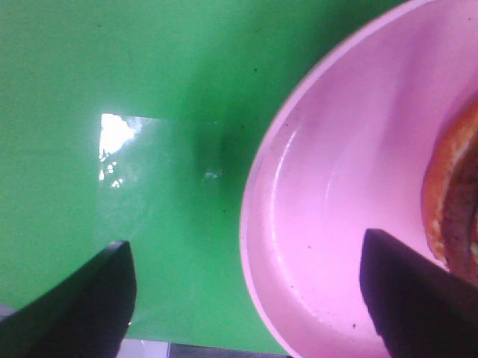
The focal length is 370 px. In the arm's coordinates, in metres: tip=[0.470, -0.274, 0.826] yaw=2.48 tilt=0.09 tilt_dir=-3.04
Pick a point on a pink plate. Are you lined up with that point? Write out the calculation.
Pink plate: at (339, 165)
Where the gripper would land: (228, 195)
Error right in the image ≈ 0.051 m
Error up in the image ≈ 0.014 m
Image right, in the arm's axes = (cos(yaw), sin(yaw)) = (cos(2.48), sin(2.48)) = (-0.789, 0.614)
Image up, in the arm's axes = (-sin(yaw), cos(yaw)) = (-0.614, -0.789)
Move = error right × image right + error up × image up = 0.051 × (-0.789, 0.614) + 0.014 × (-0.614, -0.789) = (-0.049, 0.020) m
Goal = tip + move = (0.470, -0.274) + (-0.049, 0.020) = (0.421, -0.254) m
Length of the move = √((-0.049)² + 0.020²) = 0.053 m
Lined up (within 0.02 m)? 0.053 ≥ 0.02, so no
